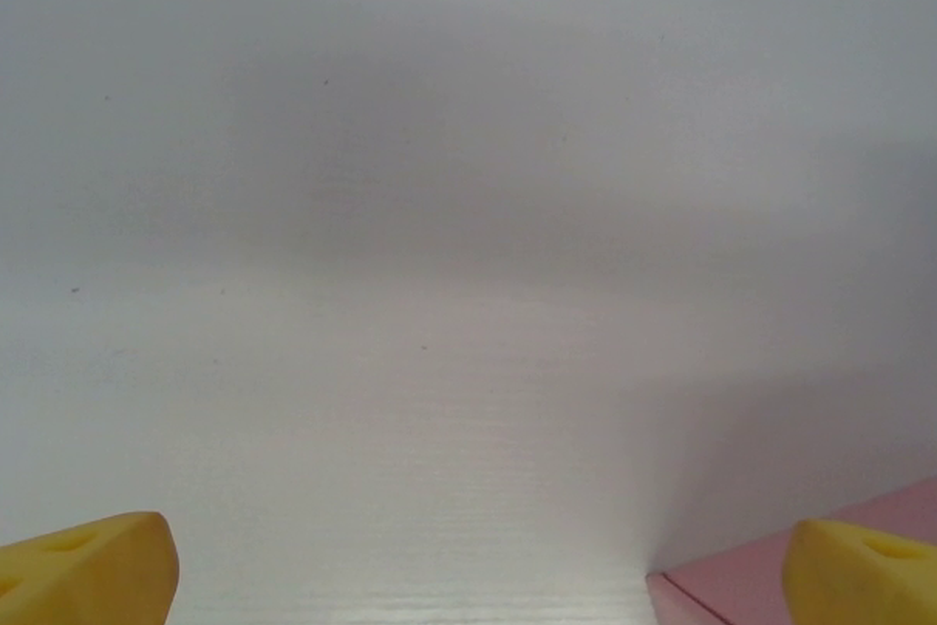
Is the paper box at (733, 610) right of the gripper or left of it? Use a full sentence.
In the photo, the paper box at (733, 610) is found to the right of the gripper.
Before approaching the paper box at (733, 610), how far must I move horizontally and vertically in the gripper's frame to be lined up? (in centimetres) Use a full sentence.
In the gripper frame, pointing the fingers straight at the paper box at (733, 610) calls for a shift of 7.2 cm right and 8.2 cm down.
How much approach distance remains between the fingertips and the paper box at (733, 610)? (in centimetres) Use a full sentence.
Along the gripper's pointing direction, the paper box at (733, 610) lies ahead of the fingertips by 5.5 cm.
